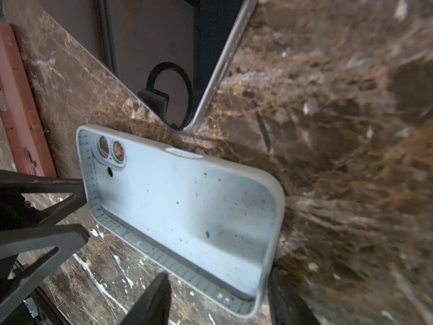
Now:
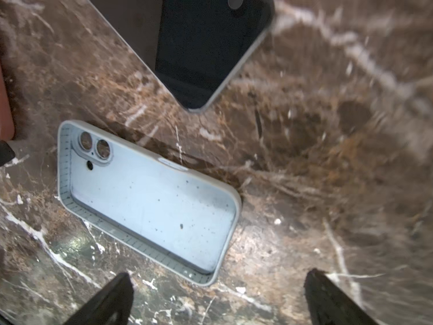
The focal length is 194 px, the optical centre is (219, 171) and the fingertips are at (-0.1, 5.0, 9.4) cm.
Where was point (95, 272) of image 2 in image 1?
[130, 305]
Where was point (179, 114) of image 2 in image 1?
[172, 136]
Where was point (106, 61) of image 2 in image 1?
[103, 95]
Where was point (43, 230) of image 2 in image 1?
[87, 261]
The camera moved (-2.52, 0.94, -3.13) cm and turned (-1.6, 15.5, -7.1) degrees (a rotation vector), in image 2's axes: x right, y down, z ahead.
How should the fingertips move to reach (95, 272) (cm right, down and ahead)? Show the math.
Same point in image 1: (130, 305)
Lens distortion: small
Corrected for the turn = (130, 305) rotated by (1.6, -15.5, 7.1) degrees = (38, 305)
Parallax in x = 38 - 95 = -57 px
Pixels from centre = 38 - 219 = -181 px
Depth = (focal length · move right - pixels from centre · move ahead) / parallax = (194 · (-2.52) - (-181) · (-3.13)) / (-57) = (-488.88 - 566.53) / (-57) = -1055.41 / (-57) = 18.5 cm
Right of the camera ≈ -11.8 cm
Down from the camera ≈ 9.0 cm
From the fingertips = (right, down, depth) - fingertips = (-11.8, 9.0, 18.5) - (-0.1, 5.0, 9.4) = (-11.7, 4.0, 9.1) cm
Is that point where the fingertips would close? no
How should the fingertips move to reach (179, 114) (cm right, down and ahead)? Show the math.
Same point in image 1: (172, 136)
Lens distortion: small
Corrected for the turn = (172, 136) rotated by (1.6, -15.5, 7.1) degrees = (116, 117)
Parallax in x = 116 - 179 = -63 px
Pixels from centre = 116 - 219 = -103 px
Depth = (focal length · move right - pixels from centre · move ahead) / parallax = (194 · (-2.52) - (-103) · (-3.13)) / (-63) = (-488.88 - 322.39) / (-63) = -811.27 / (-63) = 12.9 cm
Right of the camera ≈ -2.7 cm
Down from the camera ≈ -3.6 cm
From the fingertips = (right, down, depth) - fingertips = (-2.7, -3.6, 12.9) - (-0.1, 5.0, 9.4) = (-2.6, -8.6, 3.5) cm
Is that point where the fingertips would close? no
